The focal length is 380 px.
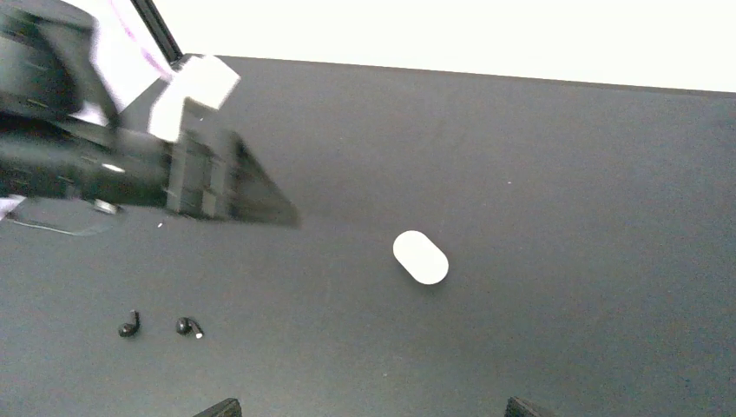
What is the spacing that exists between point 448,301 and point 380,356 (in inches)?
3.45

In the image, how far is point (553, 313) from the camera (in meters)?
0.361

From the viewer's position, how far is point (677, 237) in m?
0.390

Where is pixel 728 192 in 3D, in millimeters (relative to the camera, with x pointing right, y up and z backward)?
(407, 19, -415)

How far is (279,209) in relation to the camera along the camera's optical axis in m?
0.309

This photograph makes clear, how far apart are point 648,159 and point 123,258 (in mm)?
672

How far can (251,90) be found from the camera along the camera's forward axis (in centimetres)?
68.1

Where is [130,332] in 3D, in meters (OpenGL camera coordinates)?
(-0.257, -0.135, -0.411)

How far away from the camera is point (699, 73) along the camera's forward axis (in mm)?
506

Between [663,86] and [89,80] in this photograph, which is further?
[663,86]

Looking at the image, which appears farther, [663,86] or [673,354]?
[663,86]

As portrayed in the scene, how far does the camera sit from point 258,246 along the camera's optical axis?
0.462 metres

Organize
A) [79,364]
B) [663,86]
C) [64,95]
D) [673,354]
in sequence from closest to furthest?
[64,95] → [673,354] → [79,364] → [663,86]

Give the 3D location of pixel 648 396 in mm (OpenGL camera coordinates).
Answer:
(237, -155, -309)

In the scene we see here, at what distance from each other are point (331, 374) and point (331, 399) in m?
0.021

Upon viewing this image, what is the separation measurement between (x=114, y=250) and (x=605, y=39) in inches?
28.56

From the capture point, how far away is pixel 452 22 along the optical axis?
0.571 metres

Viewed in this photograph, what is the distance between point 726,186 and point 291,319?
1.666 feet

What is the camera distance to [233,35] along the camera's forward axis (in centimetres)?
74.5

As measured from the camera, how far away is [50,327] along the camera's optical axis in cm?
43.6

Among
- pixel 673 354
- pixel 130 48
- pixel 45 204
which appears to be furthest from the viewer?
pixel 130 48

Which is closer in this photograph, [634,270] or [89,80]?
[89,80]

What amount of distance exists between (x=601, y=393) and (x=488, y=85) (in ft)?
1.453
